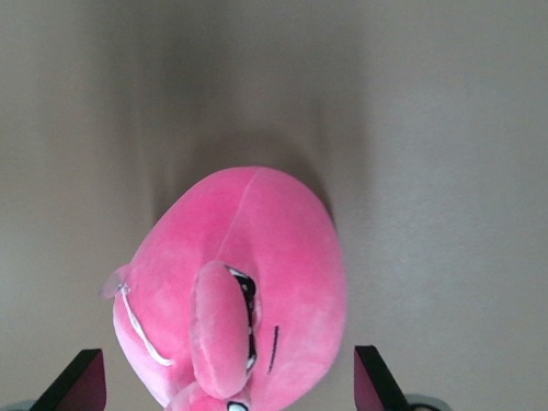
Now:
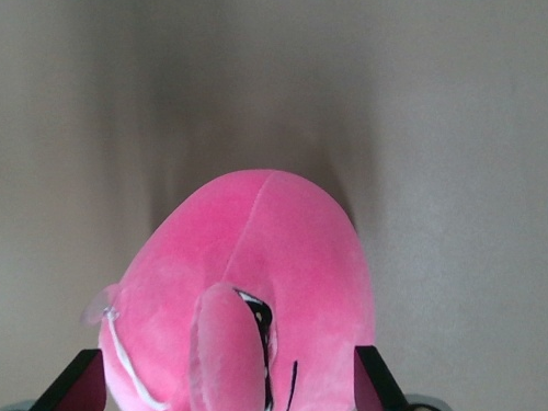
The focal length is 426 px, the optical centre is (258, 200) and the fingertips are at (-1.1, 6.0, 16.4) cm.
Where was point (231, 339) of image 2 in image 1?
[222, 302]
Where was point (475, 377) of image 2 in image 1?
[436, 345]
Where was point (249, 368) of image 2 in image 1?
[235, 324]
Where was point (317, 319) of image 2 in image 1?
[294, 292]
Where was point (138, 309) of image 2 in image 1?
[147, 285]
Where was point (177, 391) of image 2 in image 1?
[179, 350]
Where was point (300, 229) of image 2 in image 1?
[282, 217]
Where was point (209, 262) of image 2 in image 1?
[205, 245]
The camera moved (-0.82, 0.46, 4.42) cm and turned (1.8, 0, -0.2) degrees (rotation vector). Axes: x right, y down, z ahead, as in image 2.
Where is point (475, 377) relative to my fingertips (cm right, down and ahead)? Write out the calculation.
Match in image 1: (436, 345)
Lens distortion: small
Without the rotation = (436, 345) rotated by (-1.8, 0, 0.2) degrees = (437, 361)
Parallax in x = 437 − 475 = -38 px
Pixels from centre = 437 − 258 = 179 px
Depth = (focal length × move right − pixels from centre × move ahead) / parallax = (426 × (-0.82) − 179 × 4.42) / (-38) = (-349.32 − 791.18) / (-38) = -1140.5 / (-38) = 30.0 cm
Right of the camera ≈ 15.5 cm
Down from the camera ≈ 12.7 cm
From the fingertips = (right, down, depth) − fingertips = (15.5, 12.7, 30.0) − (-1.1, 6.0, 16.4) = (16.6, 6.7, 13.6) cm
Is that point where the fingertips would close? no
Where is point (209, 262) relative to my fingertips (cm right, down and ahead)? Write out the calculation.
Match in image 1: (205, 245)
Lens distortion: small
Without the rotation = (205, 245) rotated by (-1.8, 0, 0.2) degrees = (205, 258)
Parallax in x = 205 − 209 = -4 px, too small to triangulate
Depth ≈ 20.3 cm
Right of the camera = (x − centre x) × depth / focal length = (209 − 258) × 20.3 / 426 = -2.3 cm
Down from the camera = (y − centre y) × depth / focal length = (262 − 200) × 20.3 / 426 = 3.0 cm
From the fingertips = (right, down, depth) − fingertips = (-2.3, 3.0, 20.3) − (-1.1, 6.0, 16.4) = (-1.2, -3.0, 3.9) cm
Is that point where the fingertips would close? no
